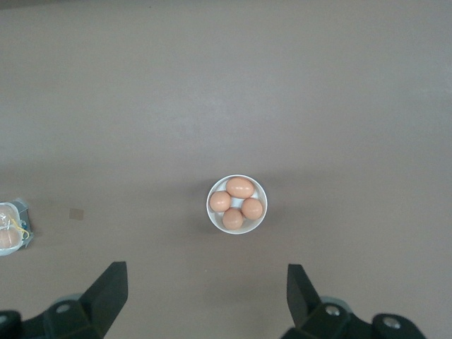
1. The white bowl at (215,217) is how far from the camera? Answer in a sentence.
The photo places the white bowl at (215,217) at a depth of 54.8 cm.
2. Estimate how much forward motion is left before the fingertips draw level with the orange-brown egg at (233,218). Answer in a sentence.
The forward offset of the orange-brown egg at (233,218) from the gripper's fingertips along the tool axis is 36.6 cm.
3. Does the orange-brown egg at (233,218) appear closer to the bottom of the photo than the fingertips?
Nope.
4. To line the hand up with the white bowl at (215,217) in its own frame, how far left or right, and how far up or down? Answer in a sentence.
The in-plane displacement from the gripper axis to the white bowl at (215,217) amounts to 1.0 cm left and 7.8 cm down.
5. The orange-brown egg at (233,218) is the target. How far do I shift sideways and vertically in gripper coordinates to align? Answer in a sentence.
Aligning the claw with the orange-brown egg at (233,218) in the gripper's own frame takes 2.5 cm right and 7.7 cm down.
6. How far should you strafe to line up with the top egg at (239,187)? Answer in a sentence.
Laterally, the top egg at (239,187) lies away from the gripper tips by 3.6 cm right.
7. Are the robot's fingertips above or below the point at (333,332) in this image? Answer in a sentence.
In the image, the robot's fingertips are above the point at (333,332).
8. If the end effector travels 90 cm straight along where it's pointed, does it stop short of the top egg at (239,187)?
Nope
